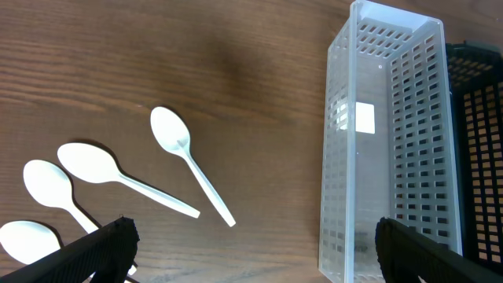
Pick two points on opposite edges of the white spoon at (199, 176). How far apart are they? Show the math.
Actual size ≈ 17.4 cm
Opposite edges: (154, 108), (232, 225)
Apparent size = √((232 - 154)² + (225 - 108)²) = 141 px
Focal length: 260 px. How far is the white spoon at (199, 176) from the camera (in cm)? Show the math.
Depth = focal length × actual size / apparent size = 260 × 17.4 / 141 = 32.1 cm
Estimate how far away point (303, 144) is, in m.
0.352
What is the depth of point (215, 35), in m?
0.360
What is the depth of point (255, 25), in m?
0.377
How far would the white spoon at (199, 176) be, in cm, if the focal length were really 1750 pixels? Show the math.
Depth = focal length × actual size / apparent size = 1750 × 17.4 / 141 = 216.0 cm
